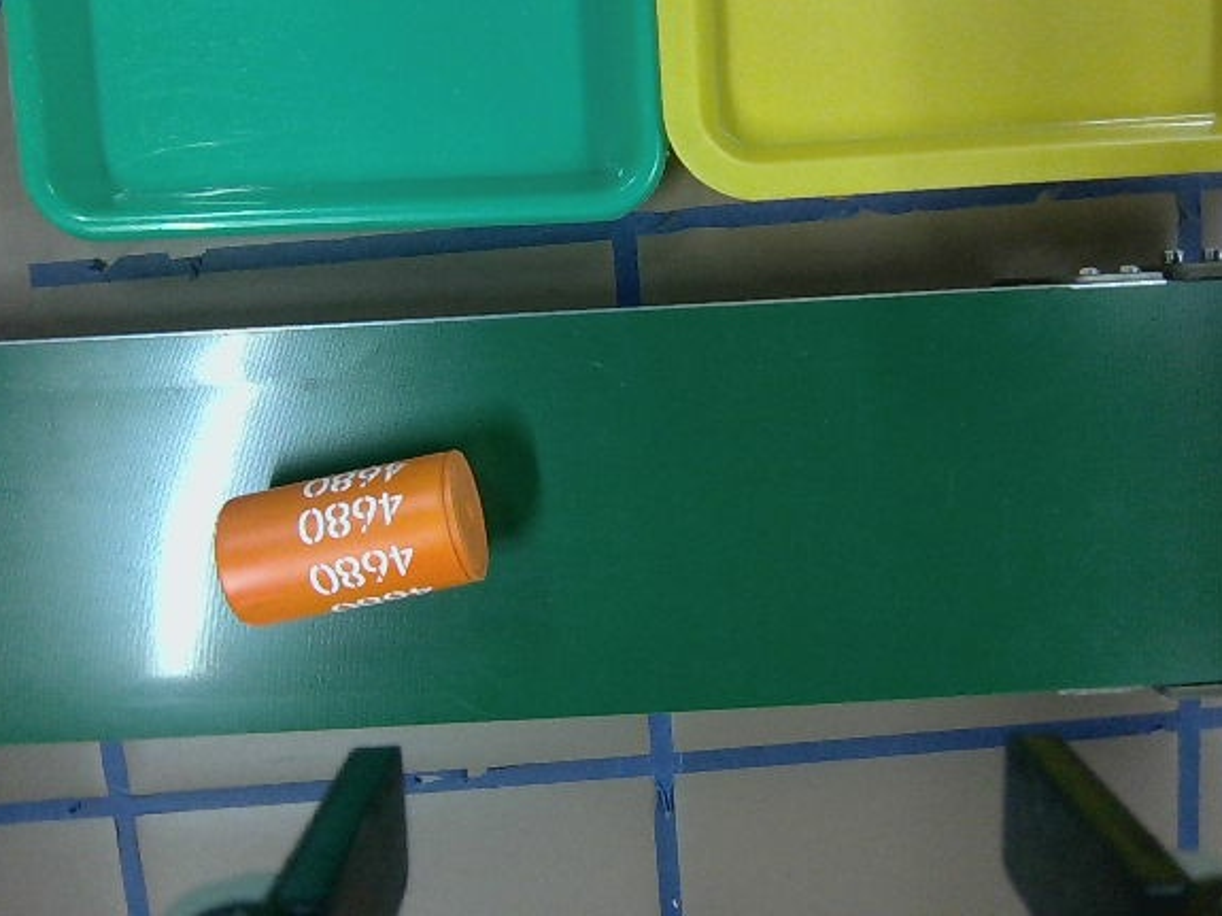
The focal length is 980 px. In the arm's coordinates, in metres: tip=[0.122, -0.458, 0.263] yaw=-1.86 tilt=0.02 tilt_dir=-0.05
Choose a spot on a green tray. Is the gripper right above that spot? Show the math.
Green tray: pixel (241, 64)
Spot straight below the gripper: (663, 528)
Error right in the picture: about -0.167 m
Error up in the picture: about 0.182 m
Picture right, in the arm's axes = (cos(yaw), sin(yaw)) = (cos(-1.86), sin(-1.86)) = (-0.285, -0.958)
Picture up, in the arm's axes = (-sin(yaw), cos(yaw)) = (0.958, -0.285)
Move = error right * picture right + error up * picture up = -0.167 * (-0.285, -0.958) + 0.182 * (0.958, -0.285) = (0.222, 0.108) m
New position = tip + move = (0.122, -0.458) + (0.222, 0.108) = (0.344, -0.350) m
Distance to move = sqrt(0.222^2 + 0.108^2) = 0.247 m
Lined up (within 0.02 m)? 0.247 >= 0.02, so no
